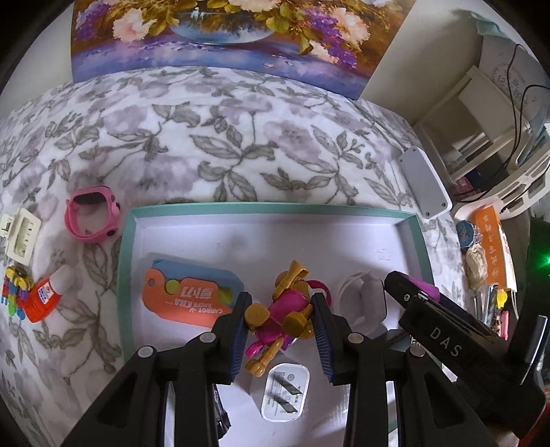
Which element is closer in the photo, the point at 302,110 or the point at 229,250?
the point at 229,250

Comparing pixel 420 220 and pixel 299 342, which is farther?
pixel 420 220

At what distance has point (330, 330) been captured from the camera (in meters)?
0.08

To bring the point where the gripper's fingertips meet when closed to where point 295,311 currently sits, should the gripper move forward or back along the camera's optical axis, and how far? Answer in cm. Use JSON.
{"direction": "back", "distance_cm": 2.4}

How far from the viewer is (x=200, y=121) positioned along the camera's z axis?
0.20 meters

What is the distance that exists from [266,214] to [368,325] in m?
0.13

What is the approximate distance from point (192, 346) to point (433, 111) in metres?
0.68

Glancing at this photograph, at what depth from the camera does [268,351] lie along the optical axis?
10.7 cm

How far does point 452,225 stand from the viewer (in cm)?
30.6

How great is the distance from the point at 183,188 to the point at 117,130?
0.420 feet

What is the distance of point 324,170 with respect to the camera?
0.754 feet

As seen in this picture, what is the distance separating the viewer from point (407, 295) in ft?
0.43

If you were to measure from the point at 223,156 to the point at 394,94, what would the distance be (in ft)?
1.52

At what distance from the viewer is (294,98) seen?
268mm

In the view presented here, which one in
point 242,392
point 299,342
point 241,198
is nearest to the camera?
point 242,392

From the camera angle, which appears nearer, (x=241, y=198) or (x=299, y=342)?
(x=299, y=342)

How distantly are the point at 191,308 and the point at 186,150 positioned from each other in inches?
5.99

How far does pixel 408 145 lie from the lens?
33.8cm

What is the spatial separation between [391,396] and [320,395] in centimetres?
9.6

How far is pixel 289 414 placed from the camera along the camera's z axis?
9.8 cm

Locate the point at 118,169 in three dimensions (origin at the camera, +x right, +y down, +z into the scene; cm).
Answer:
(-15.6, -7.1, 15.4)

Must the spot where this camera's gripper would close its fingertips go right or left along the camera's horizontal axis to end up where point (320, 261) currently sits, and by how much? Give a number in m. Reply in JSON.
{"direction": "right", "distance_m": 0.037}

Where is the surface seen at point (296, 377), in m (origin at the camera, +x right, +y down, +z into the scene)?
(0.011, 0.082, 0.108)

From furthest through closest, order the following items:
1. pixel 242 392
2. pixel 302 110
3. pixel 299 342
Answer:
1. pixel 302 110
2. pixel 299 342
3. pixel 242 392

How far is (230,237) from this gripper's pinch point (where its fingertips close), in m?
0.07

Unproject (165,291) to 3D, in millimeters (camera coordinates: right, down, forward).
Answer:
(-73, 32, 121)

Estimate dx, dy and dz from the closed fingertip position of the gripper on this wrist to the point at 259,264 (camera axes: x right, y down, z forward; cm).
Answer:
(-1.5, -1.7, 3.8)
